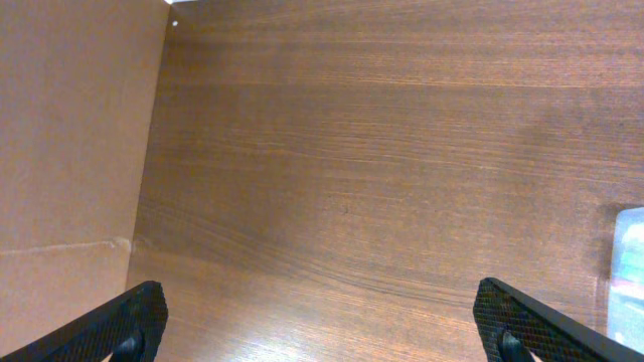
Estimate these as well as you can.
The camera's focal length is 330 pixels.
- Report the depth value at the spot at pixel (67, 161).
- Roughly 44.6 cm
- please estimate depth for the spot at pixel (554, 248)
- Roughly 35.6 cm
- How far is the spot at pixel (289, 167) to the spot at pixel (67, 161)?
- Roughly 30.4 cm
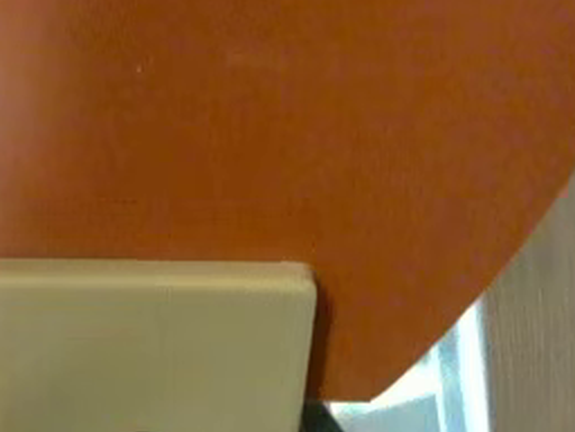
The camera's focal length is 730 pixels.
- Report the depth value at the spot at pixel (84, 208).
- Roughly 7.9 cm
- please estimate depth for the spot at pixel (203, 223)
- Roughly 8.3 cm
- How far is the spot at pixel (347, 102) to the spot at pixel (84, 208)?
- Roughly 3.1 cm
